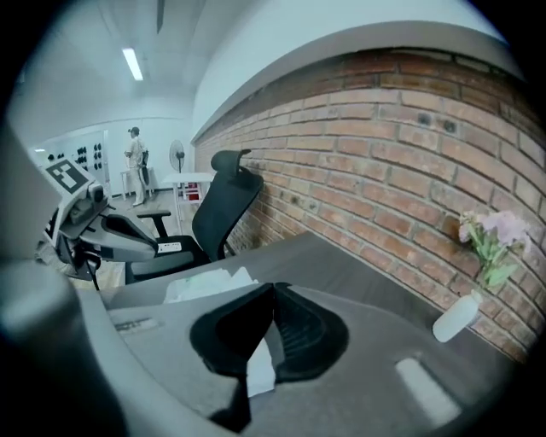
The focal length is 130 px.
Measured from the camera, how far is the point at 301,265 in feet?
1.043

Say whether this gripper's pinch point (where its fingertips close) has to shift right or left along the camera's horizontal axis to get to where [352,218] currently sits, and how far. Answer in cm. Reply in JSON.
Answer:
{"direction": "right", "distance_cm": 26.7}

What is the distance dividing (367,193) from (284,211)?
0.378 m

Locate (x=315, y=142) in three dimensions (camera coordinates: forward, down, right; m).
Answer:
(0.440, -0.287, 0.162)

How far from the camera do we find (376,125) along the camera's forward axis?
26.5 cm

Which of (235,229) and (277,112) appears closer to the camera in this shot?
(277,112)

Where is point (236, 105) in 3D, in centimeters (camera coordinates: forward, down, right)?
(86.3, -95.3, -30.9)

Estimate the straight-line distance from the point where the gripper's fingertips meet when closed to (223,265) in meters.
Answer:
0.213

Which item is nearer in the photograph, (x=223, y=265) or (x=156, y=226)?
(x=223, y=265)

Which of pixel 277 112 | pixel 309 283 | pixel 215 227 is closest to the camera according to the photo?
pixel 309 283

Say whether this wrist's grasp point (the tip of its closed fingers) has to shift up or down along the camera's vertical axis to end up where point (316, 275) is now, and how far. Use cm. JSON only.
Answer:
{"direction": "down", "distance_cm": 9.0}

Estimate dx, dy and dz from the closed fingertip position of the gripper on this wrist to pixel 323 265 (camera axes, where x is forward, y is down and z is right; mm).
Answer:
(221, 80, 146)

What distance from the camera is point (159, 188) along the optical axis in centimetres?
280.4

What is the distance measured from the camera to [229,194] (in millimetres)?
747

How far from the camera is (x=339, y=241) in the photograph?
426mm

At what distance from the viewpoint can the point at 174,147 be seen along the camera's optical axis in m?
2.502

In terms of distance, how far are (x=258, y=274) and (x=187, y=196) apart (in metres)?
1.747

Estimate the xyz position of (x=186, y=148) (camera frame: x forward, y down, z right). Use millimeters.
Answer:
(2897, -1895, -2392)

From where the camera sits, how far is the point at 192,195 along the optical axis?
1585 mm

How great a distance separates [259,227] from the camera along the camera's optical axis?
0.837m

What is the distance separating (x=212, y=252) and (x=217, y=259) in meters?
0.061

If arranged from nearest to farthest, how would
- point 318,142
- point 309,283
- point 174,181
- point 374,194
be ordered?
point 309,283 → point 374,194 → point 318,142 → point 174,181

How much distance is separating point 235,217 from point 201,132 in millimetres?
2205

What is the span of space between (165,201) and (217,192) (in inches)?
113.46

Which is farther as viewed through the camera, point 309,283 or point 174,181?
point 174,181

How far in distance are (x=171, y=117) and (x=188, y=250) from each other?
383.4cm

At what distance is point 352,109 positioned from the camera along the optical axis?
303 millimetres
